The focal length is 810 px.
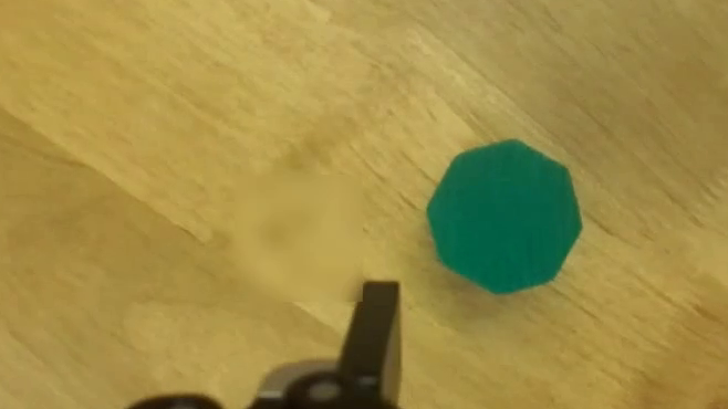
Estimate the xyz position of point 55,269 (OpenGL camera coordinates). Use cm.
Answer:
(-8.9, -1.9, -25.0)

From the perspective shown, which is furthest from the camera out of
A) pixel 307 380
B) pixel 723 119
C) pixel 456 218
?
pixel 723 119

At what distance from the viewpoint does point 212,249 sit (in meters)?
0.246

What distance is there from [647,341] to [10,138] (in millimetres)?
196

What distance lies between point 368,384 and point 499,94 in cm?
13.6

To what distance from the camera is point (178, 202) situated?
0.246m

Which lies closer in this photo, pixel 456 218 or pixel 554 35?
pixel 456 218

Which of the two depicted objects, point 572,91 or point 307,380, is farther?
point 572,91

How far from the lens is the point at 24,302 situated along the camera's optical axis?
25.1cm

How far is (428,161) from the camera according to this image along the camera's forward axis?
0.784 feet

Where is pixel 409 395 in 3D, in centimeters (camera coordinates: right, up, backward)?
(1.4, -5.7, -24.1)

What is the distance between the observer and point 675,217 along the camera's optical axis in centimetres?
23.2

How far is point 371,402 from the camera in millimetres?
113

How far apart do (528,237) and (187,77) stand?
0.112 m

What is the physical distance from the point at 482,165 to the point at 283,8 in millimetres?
83

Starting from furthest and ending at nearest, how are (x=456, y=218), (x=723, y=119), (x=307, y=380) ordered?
(x=723, y=119) → (x=456, y=218) → (x=307, y=380)

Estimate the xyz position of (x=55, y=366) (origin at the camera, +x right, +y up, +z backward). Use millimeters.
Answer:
(-89, -48, -251)

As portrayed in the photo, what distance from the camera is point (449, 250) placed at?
20.1 centimetres

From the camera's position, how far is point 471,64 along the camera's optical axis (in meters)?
0.237

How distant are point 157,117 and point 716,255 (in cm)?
17.0

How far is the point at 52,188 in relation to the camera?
0.819 ft

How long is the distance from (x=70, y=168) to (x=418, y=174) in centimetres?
10.1
